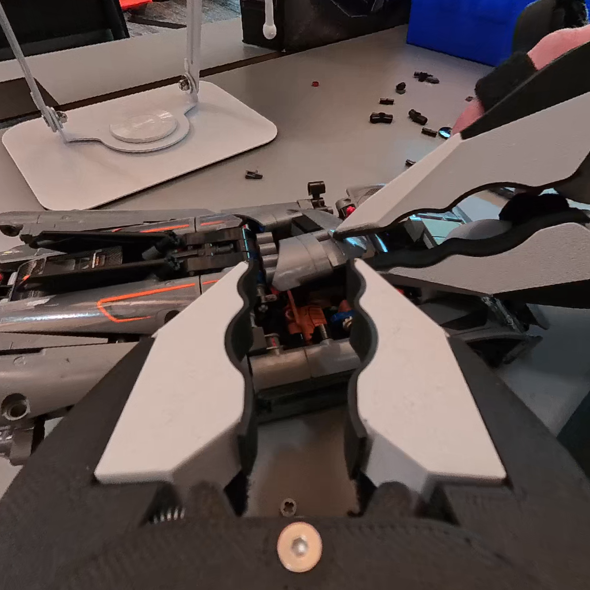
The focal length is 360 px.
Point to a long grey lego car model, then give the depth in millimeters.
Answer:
[85, 312], 138 millimeters

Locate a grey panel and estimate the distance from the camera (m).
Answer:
[314, 256], 0.155 m

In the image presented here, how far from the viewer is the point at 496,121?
123 millimetres

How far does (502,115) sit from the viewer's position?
0.122 m

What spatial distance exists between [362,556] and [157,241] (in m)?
0.146

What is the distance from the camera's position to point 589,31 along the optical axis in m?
0.130

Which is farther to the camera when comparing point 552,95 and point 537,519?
point 552,95

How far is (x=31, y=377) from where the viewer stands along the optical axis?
12.4 cm

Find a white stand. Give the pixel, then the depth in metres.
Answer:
(153,151), 0.332 metres

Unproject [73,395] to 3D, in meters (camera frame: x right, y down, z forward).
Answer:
(-0.079, 0.036, 0.128)

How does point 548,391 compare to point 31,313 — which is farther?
point 548,391

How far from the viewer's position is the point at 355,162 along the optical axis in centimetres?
34.2

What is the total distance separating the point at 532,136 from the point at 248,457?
0.136 meters

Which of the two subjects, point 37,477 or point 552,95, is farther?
point 552,95

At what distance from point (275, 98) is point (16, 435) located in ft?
1.348

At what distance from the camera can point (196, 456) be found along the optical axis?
0.065m

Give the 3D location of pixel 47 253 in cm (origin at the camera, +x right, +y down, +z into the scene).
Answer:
(-11.0, -1.8, 16.2)

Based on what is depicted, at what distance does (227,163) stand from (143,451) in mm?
310

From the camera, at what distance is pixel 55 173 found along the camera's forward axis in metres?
0.311

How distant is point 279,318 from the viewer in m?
0.165
